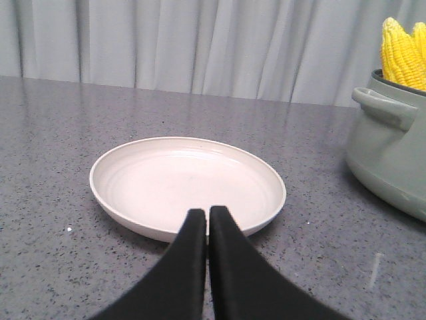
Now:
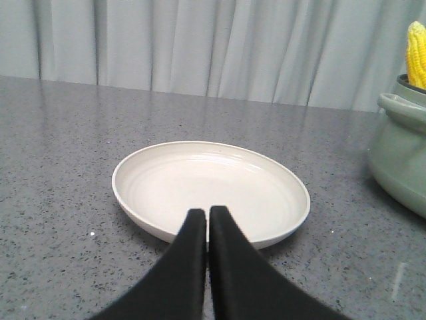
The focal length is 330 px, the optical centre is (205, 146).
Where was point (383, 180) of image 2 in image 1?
[359, 172]
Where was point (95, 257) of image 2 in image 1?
[71, 252]
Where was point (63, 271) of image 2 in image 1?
[38, 266]
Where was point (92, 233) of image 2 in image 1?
[69, 229]
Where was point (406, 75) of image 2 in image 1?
[381, 70]
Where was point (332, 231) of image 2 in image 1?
[308, 222]
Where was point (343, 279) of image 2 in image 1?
[316, 268]
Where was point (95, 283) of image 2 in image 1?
[70, 278]
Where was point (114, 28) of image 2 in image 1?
[97, 25]
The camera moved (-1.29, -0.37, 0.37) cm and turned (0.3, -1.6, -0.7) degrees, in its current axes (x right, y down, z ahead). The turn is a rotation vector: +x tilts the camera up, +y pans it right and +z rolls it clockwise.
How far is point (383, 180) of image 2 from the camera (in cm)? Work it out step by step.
Match in image 1: (359, 172)
Lens distortion: small
Corrected for the turn = (359, 172) rotated by (-0.3, 1.6, 0.7) degrees = (370, 176)
Parallax in x = 370 - 383 = -13 px
Pixels from centre = 370 - 205 = 165 px
Depth = (focal length * move right - pixels from centre * move ahead) / parallax = (330 * (-1.29) - 165 * 0.37) / (-13) = (-425.7 - 61.05) / (-13) = -486.75 / (-13) = 37.4 cm
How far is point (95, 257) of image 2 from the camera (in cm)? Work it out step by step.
Match in image 1: (71, 252)
Lens distortion: small
Corrected for the turn = (71, 252) rotated by (-0.3, 1.6, 0.7) degrees = (80, 251)
Parallax in x = 80 - 95 = -15 px
Pixels from centre = 80 - 205 = -125 px
Depth = (focal length * move right - pixels from centre * move ahead) / parallax = (330 * (-1.29) - (-125) * 0.37) / (-15) = (-425.7 - (-46.25)) / (-15) = -379.45 / (-15) = 25.3 cm
